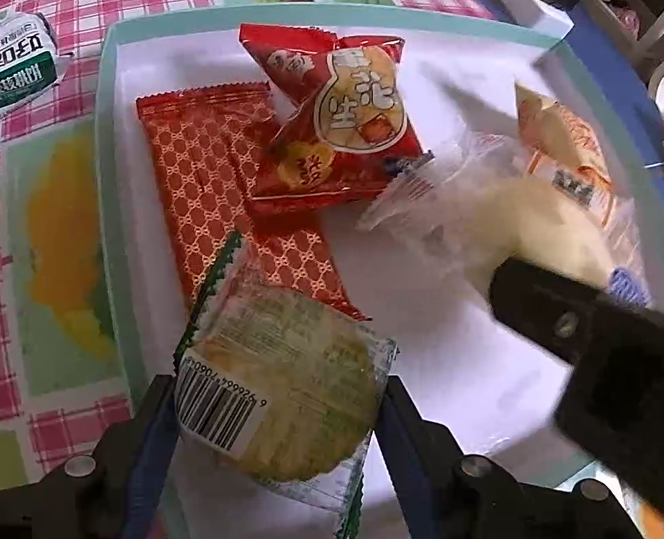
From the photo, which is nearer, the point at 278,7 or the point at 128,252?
the point at 128,252

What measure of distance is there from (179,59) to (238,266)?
129 mm

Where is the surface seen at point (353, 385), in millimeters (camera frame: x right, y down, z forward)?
(6, 30, 107)

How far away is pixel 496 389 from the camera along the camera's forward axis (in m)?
0.166

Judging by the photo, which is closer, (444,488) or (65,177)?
(444,488)

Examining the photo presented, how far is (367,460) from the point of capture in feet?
0.469

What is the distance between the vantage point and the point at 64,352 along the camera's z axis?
12.8cm

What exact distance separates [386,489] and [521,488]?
80mm

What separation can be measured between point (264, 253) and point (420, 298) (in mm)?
65

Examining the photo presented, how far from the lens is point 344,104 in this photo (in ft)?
0.435

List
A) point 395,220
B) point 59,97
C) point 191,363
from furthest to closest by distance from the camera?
point 59,97, point 395,220, point 191,363

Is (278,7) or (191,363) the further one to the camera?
(278,7)

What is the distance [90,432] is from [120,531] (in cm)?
8.1

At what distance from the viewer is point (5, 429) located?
0.111m

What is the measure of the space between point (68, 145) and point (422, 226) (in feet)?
0.492

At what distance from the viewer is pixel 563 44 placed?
245 millimetres

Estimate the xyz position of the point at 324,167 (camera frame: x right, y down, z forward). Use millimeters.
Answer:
(-2, -36, 146)

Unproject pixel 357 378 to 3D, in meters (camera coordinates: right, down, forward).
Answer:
(0.007, 0.028, 0.108)

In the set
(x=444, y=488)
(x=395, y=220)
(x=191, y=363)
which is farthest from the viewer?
(x=395, y=220)

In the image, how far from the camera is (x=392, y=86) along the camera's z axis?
13.6cm

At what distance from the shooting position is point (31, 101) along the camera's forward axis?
6.15 inches

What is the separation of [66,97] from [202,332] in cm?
14.8

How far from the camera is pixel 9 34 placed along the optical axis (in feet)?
0.447
